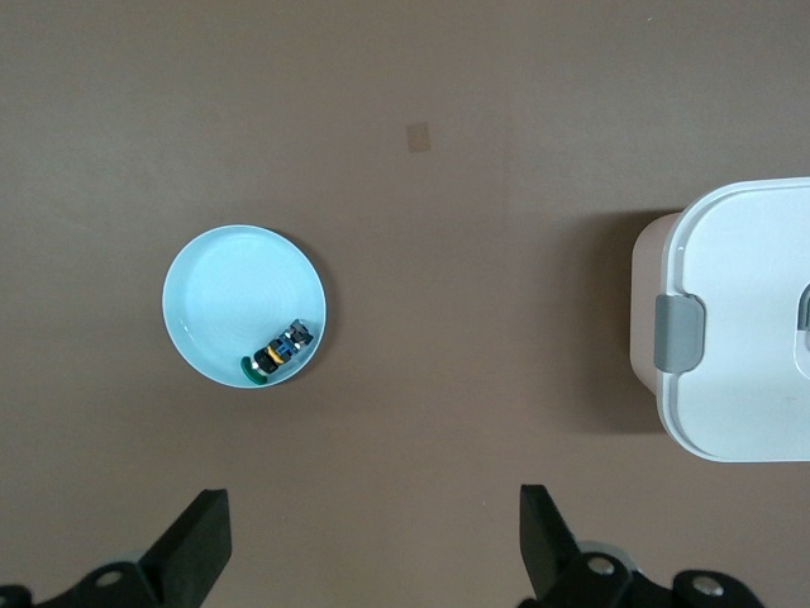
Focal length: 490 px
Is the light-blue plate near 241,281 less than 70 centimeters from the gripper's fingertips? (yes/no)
Yes.
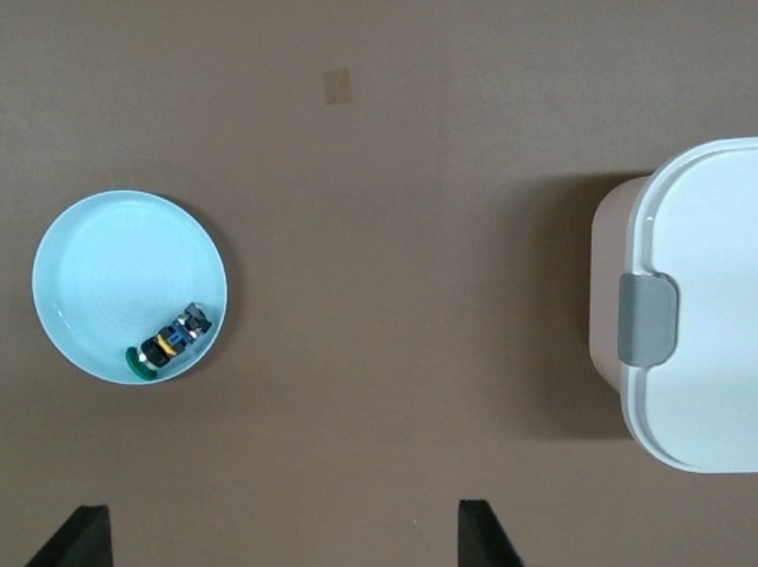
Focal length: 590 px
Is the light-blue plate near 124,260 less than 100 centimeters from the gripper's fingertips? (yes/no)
Yes.
